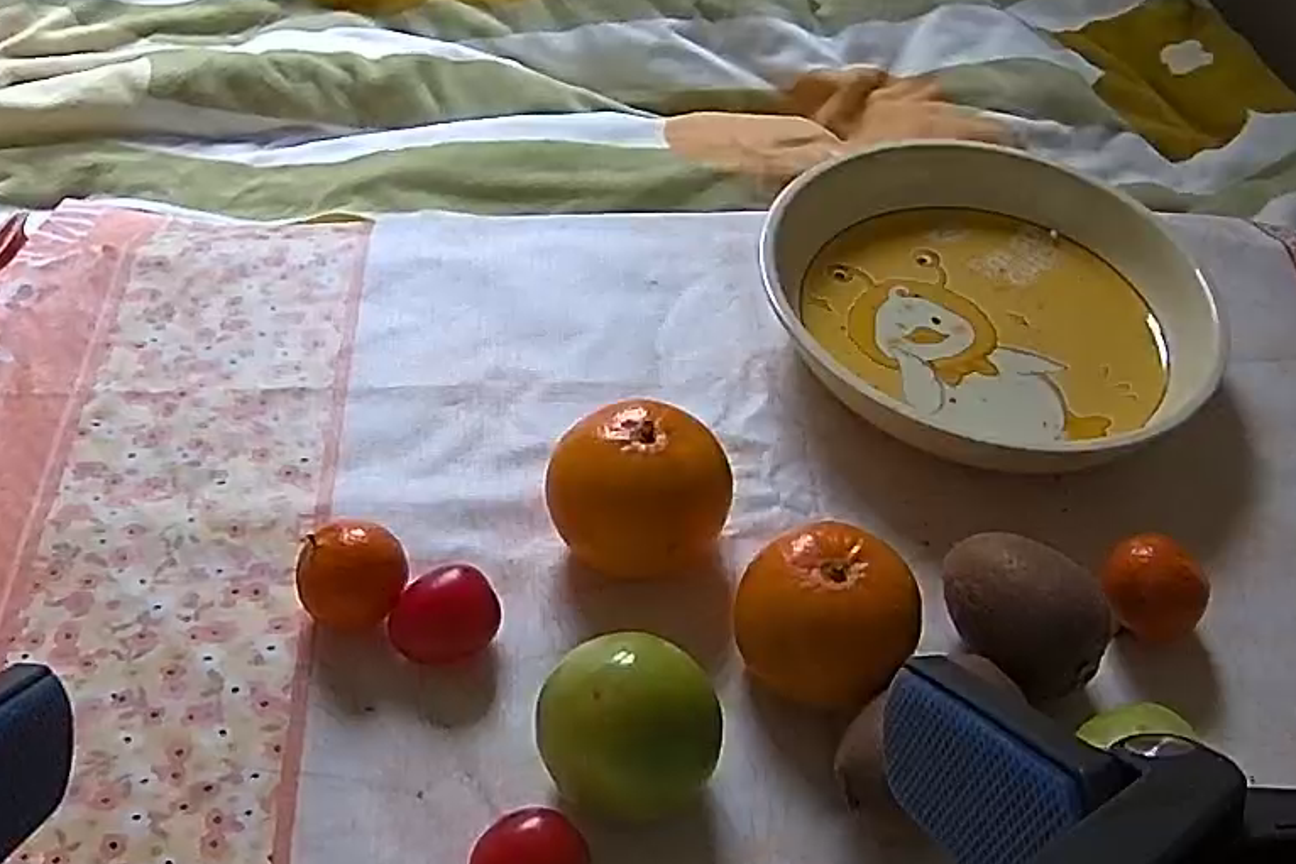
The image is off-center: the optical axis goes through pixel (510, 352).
Input: Relative to the camera, where is the green apple? Axes are x forward, y right, z down; units are cm.
Output: (33.2, 4.1, 9.1)
